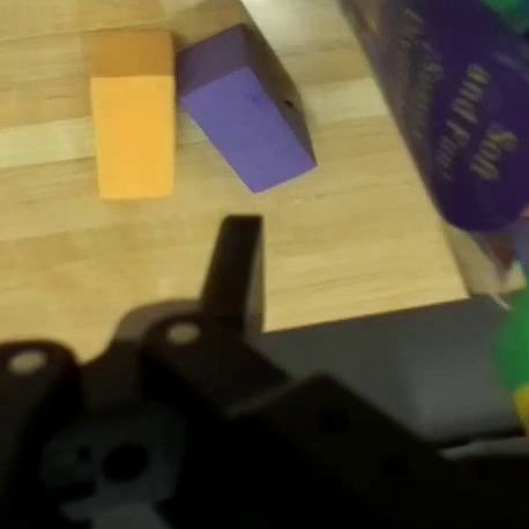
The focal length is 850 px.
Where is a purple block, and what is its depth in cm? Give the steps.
Pixel: (236, 99)
Endpoints: (207, 38), (277, 184)
Size in pixels = √((277 − 207)² + (184 − 38)²) = 162 px
True size ≈ 8.1 cm
Depth = focal length × true size ÷ size in pixels = 850 × 8.1 ÷ 162 = 42.5 cm
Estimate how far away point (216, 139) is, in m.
0.412
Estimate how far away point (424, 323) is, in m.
2.170
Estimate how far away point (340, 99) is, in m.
0.456
